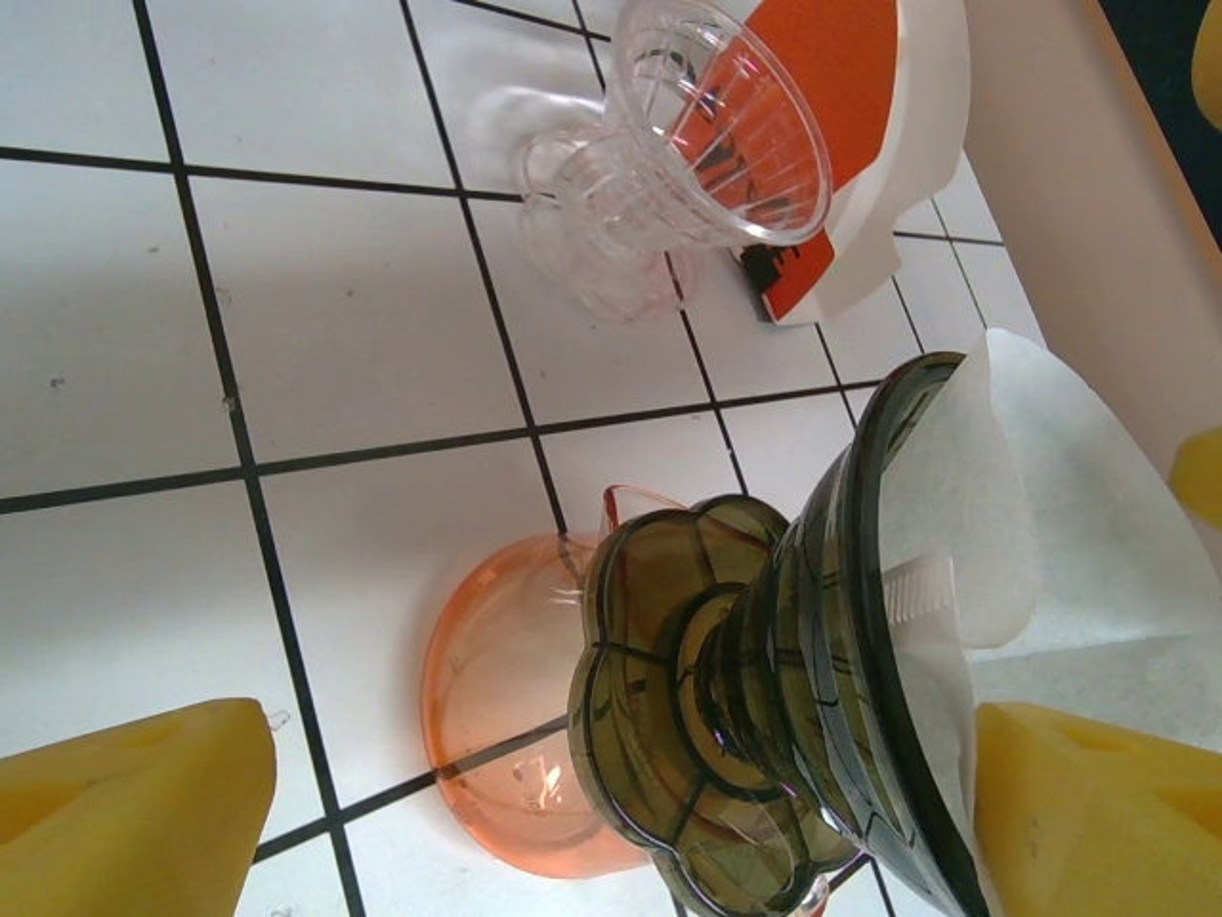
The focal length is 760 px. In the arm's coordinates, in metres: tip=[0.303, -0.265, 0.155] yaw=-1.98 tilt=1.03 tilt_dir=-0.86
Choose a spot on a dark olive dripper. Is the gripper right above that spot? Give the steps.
Dark olive dripper: at (739, 725)
Where the gripper would land: (296, 771)
Gap right in the image ≈ 0.058 m
Gap up in the image ≈ 0.008 m
Image right, in the arm's axes = (cos(yaw), sin(yaw)) = (cos(-1.98), sin(-1.98)) = (-0.398, -0.917)
Image up, in the arm's axes = (-sin(yaw), cos(yaw)) = (0.917, -0.398)
Move = gap right × image right + gap up × image up = 0.058 × (-0.398, -0.917) + 0.008 × (0.917, -0.398) = (-0.016, -0.056) m
Target = tip + move = (0.303, -0.265) + (-0.016, -0.056) = (0.287, -0.321) m
Length of the move = √((-0.016)² + (-0.056)²) = 0.058 m
Lined up (within 0.02 m)? 0.058 ≥ 0.02, so no
